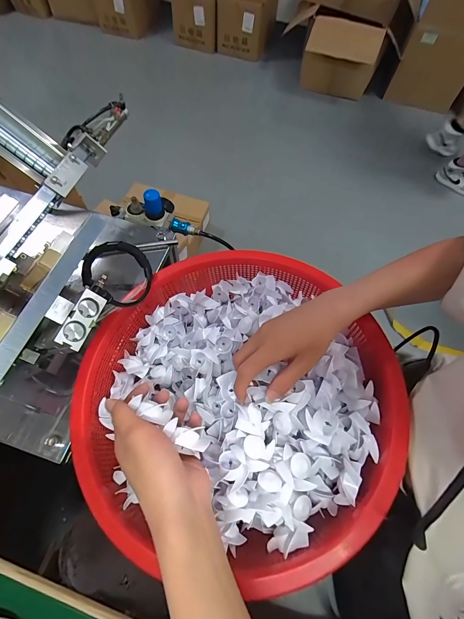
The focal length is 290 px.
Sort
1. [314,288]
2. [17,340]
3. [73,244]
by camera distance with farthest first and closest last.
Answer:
[314,288], [73,244], [17,340]

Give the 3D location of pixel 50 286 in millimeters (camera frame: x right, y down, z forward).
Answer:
(-169, -21, 268)

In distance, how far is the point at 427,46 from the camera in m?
1.536

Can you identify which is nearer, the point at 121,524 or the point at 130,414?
the point at 130,414

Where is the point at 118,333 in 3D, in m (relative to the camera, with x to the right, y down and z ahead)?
(-0.173, 0.037, 0.442)

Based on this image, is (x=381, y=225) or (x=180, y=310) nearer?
(x=180, y=310)

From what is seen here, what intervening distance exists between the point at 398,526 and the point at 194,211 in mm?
1093

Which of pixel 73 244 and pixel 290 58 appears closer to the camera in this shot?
pixel 73 244

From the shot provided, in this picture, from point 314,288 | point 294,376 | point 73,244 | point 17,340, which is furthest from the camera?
point 314,288

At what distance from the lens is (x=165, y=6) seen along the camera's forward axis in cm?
174.8

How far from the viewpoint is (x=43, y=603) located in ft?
0.745

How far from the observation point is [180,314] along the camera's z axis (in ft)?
1.583

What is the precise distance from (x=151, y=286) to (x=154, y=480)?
0.291 m

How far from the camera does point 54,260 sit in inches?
10.79

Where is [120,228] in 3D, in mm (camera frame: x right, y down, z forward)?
(-212, -153, 546)

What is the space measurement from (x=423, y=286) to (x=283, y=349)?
20.6 cm

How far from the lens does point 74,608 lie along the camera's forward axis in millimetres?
229

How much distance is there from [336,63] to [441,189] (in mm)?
862

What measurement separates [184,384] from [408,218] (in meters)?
1.585

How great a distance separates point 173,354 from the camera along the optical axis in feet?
1.439

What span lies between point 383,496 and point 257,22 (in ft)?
7.289

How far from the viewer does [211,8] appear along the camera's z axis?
164.5 centimetres

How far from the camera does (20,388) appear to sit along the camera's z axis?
44.9 centimetres
